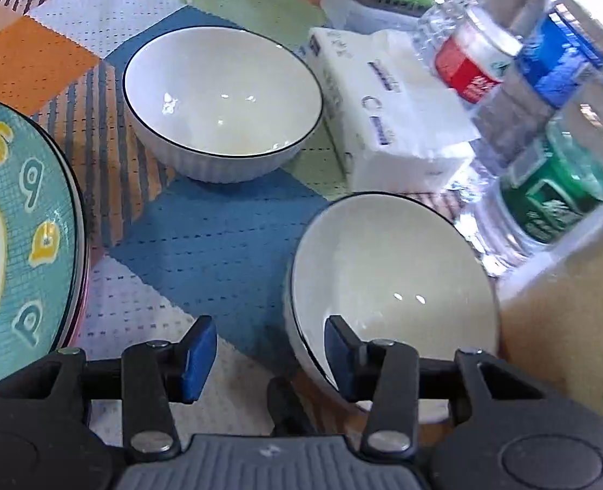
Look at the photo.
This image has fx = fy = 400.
Operator: Quick one: depth of pixel column 69, row 363 in cm? Roughly is fine.
Robot: around 8cm
Operator: How far off is pixel column 63, row 129 from whoever took this picture in cm? Roughly is fine.
Robot: around 24cm
Operator: Next, the distance between pixel column 90, row 76 and pixel column 322, row 56. Report lengths in cm. Roughly is fine.
Robot: around 18cm
Operator: What's the depth to pixel column 499, row 105 in cm? Roughly is fine.
Robot: around 26cm
Operator: How far off is pixel column 90, row 76 from whoever took this picture in cm? Roughly is fine.
Robot: around 27cm
Operator: What is the depth value of pixel column 322, row 56 in cm? Roughly is fine.
Robot: around 29cm
Operator: Is the distance from the camera to pixel column 437, row 187 greater than the distance to pixel column 366, row 123? True or false?
Robot: true
Operator: Tell me how far it is between pixel column 437, row 187 and pixel column 499, row 105. Report lengths in cm. Roughly is fine.
Robot: around 8cm
